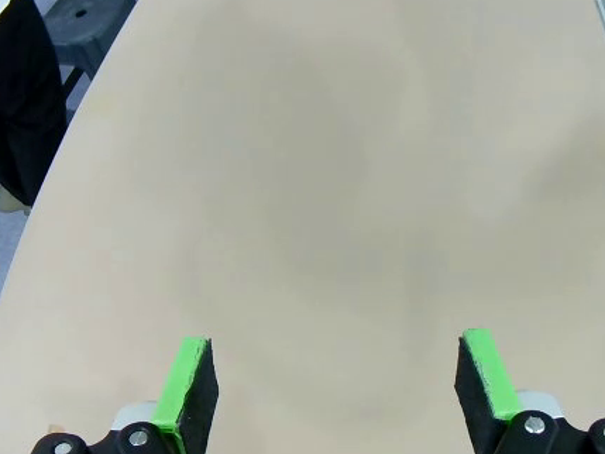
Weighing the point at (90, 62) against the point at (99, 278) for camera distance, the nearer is the point at (99, 278).
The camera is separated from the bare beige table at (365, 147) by 47 cm.
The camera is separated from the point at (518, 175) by 45 cm.
